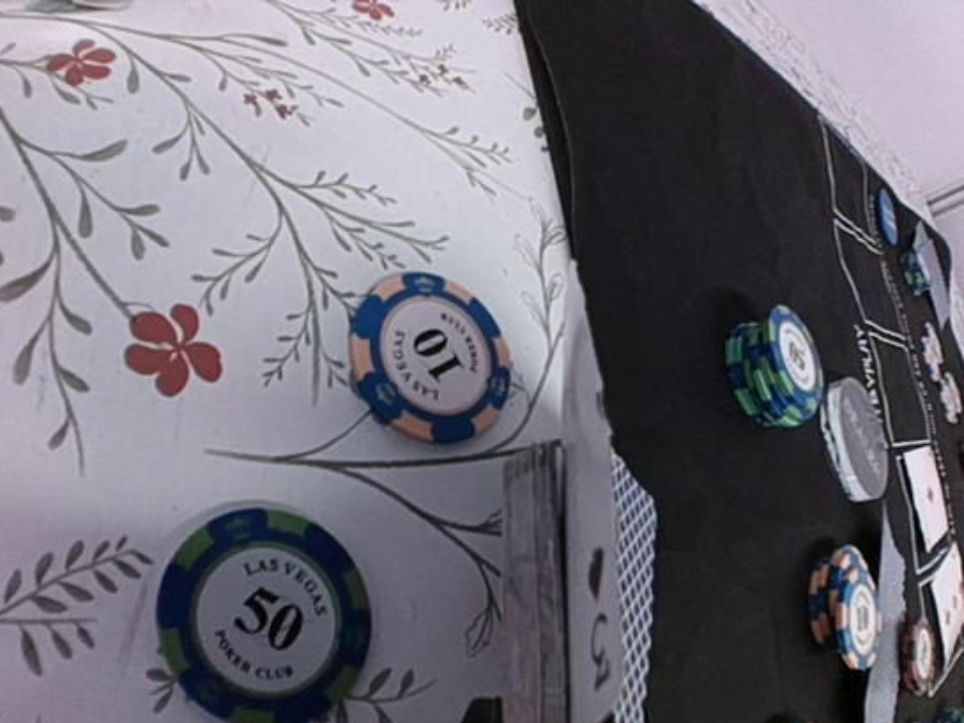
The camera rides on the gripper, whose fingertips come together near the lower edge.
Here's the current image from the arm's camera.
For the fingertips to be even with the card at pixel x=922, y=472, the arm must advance 222 mm.
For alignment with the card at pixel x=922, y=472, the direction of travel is right.
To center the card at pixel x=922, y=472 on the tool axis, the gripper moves 247 mm right and 88 mm down.
